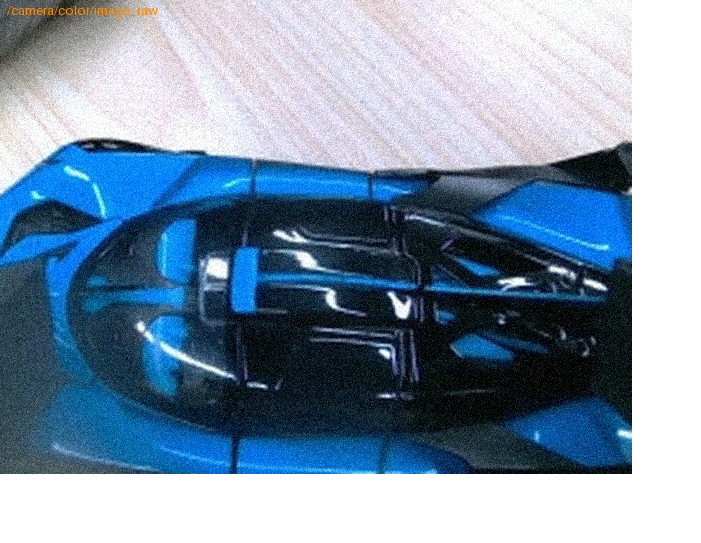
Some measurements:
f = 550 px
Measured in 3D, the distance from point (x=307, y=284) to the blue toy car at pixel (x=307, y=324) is 0.7 centimeters.
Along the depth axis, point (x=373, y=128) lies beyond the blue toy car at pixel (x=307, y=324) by 6.3 centimeters.
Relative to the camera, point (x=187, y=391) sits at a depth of 8.8 centimeters.
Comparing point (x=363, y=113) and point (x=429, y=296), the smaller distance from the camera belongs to point (x=429, y=296).
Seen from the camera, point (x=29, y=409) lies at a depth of 7.2 centimeters.
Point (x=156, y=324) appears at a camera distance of 9.3 centimeters.
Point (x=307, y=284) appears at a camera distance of 9.1 centimeters.
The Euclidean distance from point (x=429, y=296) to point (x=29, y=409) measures 6.3 centimeters.
